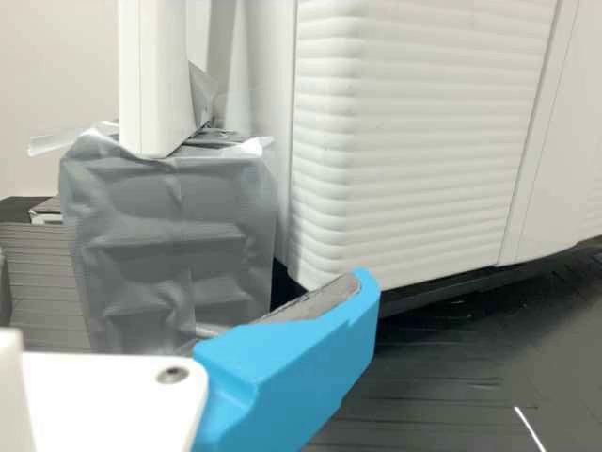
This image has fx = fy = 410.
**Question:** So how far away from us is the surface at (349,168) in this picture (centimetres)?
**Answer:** 17.2 cm

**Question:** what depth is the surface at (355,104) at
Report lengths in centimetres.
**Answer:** 16.3 cm

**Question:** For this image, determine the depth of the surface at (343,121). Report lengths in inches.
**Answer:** 6.5 in

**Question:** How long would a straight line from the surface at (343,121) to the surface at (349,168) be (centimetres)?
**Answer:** 1.9 cm

